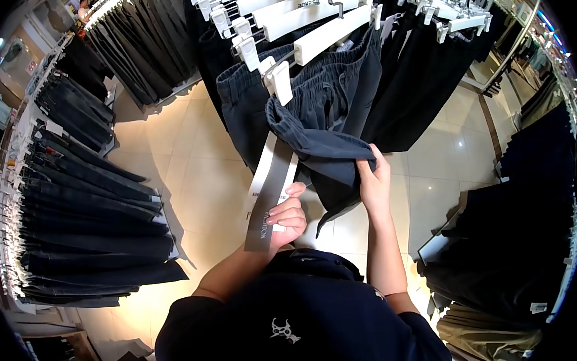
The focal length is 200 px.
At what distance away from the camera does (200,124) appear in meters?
1.57

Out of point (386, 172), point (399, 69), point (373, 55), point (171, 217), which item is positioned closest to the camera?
point (386, 172)

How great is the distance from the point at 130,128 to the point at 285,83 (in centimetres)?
233.7

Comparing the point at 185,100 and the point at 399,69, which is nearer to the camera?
the point at 399,69

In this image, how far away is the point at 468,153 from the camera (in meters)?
1.33

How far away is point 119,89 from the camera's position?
1813mm

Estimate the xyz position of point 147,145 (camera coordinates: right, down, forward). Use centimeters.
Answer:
(-139.8, -32.7, 163.8)

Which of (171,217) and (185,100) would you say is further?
(185,100)

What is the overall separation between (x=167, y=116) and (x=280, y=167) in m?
1.91

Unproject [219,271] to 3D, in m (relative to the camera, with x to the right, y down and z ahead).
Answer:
(-0.128, 0.173, 0.341)

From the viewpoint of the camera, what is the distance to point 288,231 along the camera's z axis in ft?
1.07

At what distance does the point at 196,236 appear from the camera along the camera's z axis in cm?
137.1

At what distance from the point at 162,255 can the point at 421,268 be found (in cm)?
189.5

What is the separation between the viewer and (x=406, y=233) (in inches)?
50.32

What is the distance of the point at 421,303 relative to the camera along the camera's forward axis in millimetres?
1137

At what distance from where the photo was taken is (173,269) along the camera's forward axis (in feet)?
3.67

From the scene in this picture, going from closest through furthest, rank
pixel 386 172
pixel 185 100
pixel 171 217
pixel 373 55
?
1. pixel 386 172
2. pixel 373 55
3. pixel 171 217
4. pixel 185 100

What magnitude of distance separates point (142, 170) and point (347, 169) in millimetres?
1953

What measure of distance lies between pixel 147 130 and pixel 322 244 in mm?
1958

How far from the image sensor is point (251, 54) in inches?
9.53

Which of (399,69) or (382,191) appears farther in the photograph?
(399,69)

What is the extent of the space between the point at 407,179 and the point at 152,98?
233.0 centimetres

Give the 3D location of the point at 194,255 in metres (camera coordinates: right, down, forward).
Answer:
(-0.685, 0.561, 1.310)
